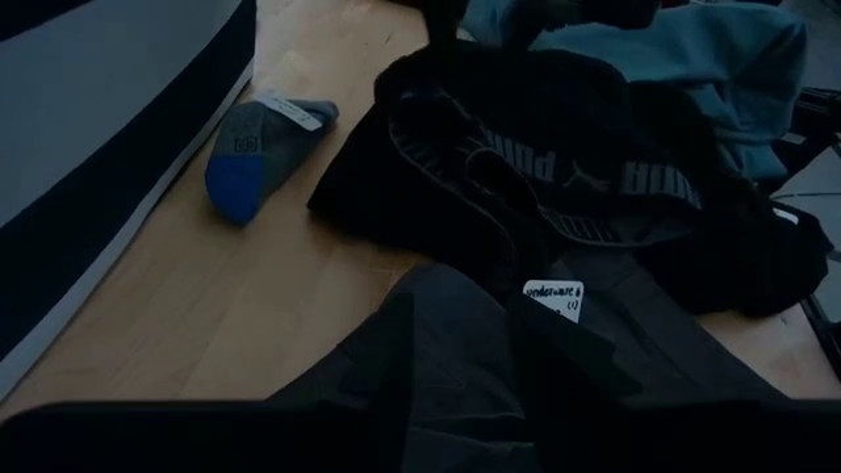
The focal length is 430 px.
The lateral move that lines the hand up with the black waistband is 9.8 centimetres to the right.
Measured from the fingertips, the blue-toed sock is 22.7 centimetres away.
